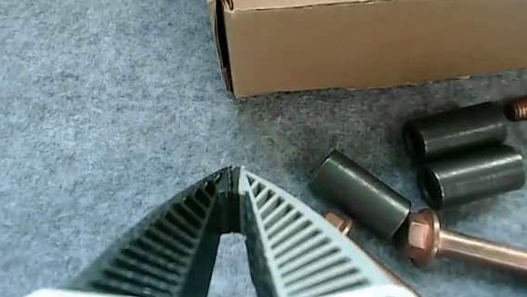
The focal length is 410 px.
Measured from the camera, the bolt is 5.6 inches away.
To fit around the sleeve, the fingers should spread 0.6 inches.
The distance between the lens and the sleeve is 5.8 inches.
